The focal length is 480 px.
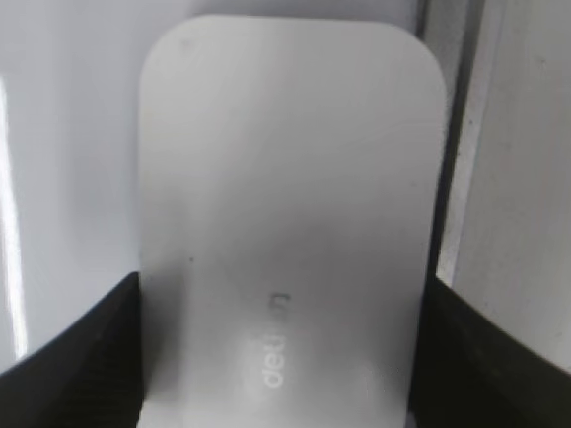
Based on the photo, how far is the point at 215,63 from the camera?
94mm

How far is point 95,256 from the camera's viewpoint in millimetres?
151

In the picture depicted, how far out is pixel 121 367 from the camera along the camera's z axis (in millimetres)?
91

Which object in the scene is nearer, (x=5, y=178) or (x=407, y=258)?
(x=407, y=258)

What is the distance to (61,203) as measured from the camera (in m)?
0.147

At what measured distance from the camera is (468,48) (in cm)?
12.1

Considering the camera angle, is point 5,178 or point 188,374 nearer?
point 188,374

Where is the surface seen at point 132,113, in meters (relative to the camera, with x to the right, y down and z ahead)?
(-0.043, -0.028, 0.137)

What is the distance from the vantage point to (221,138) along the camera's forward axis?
97mm

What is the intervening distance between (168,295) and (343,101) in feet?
0.179

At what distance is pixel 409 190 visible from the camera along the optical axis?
0.326 feet

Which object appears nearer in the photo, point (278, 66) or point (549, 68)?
point (278, 66)

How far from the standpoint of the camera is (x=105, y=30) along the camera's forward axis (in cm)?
13.1

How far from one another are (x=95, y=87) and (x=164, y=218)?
5.8 centimetres

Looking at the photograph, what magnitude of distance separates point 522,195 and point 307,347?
0.078 meters

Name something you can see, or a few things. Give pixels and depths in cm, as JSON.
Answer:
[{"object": "eraser", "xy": [288, 159], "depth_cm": 9.7}]

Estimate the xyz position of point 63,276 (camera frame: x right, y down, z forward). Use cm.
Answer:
(-7.0, 2.0, 15.4)

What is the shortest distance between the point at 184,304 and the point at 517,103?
0.332ft
